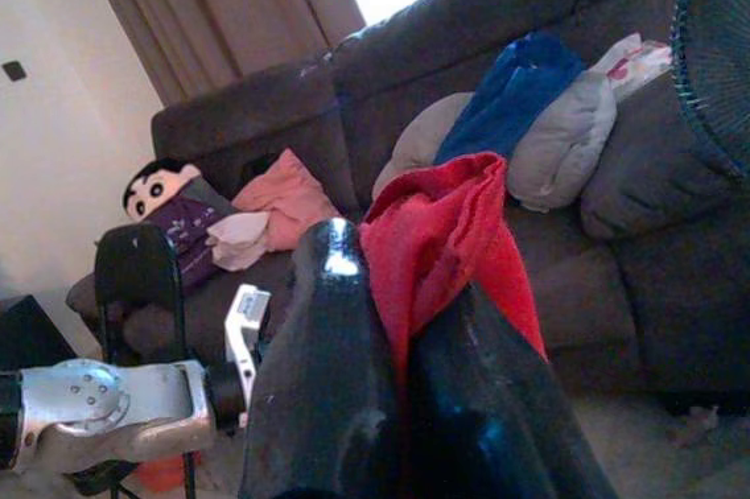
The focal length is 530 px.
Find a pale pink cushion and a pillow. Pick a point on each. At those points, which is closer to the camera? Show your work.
Pale pink cushion: pixel (291, 213), depth ≈ 144.3 cm
Pillow: pixel (557, 153), depth ≈ 91.6 cm
Comparison: 91.6 < 144.3
Closer: pillow
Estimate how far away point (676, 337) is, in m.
0.876
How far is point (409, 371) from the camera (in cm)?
6.1
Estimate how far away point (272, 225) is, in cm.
144.3
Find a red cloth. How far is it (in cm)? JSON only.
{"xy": [435, 232], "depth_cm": 6.6}
